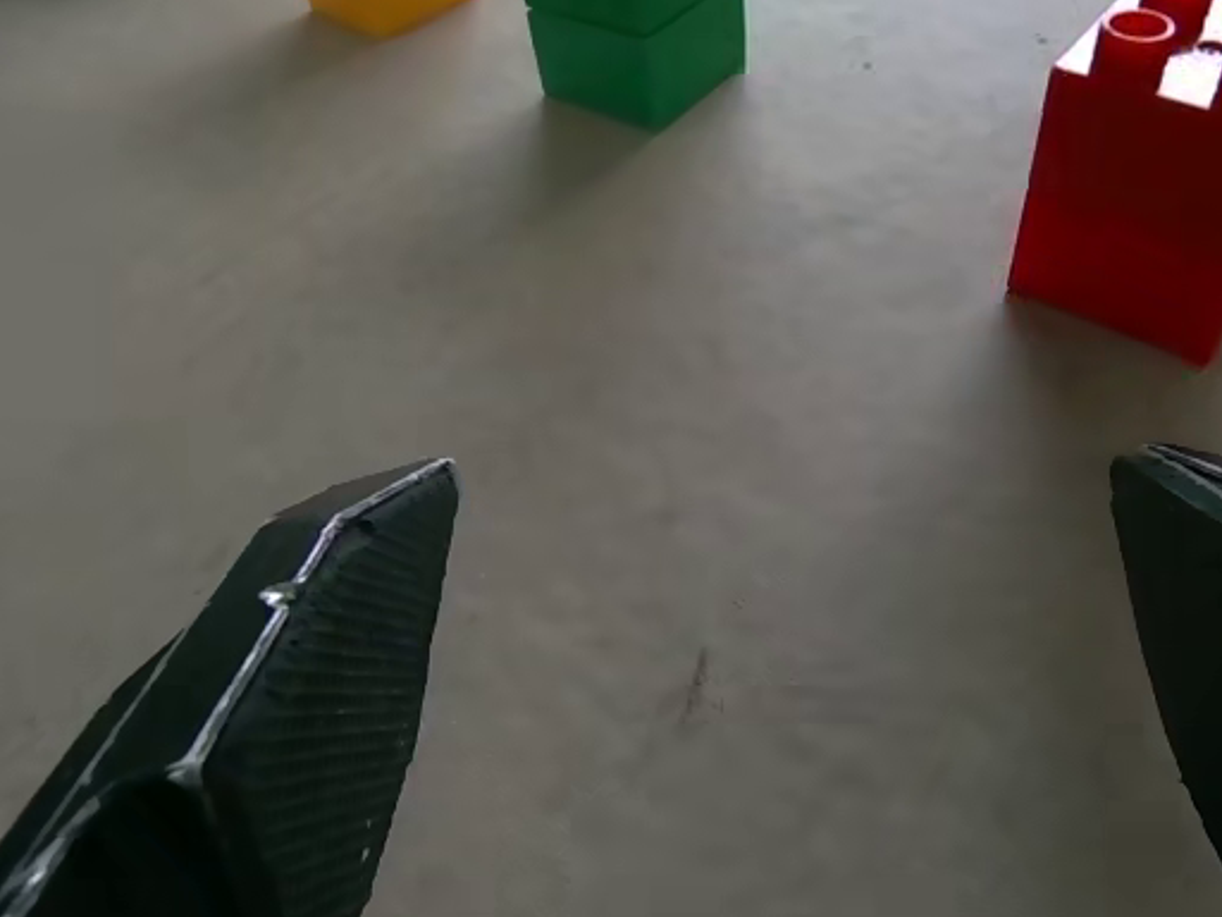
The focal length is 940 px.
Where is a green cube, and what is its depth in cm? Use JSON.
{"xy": [640, 79], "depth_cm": 19.4}
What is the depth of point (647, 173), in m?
0.188
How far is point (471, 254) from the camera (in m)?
0.175
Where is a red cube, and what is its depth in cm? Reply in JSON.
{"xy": [1187, 106], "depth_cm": 12.5}
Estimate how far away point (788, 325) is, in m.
0.154
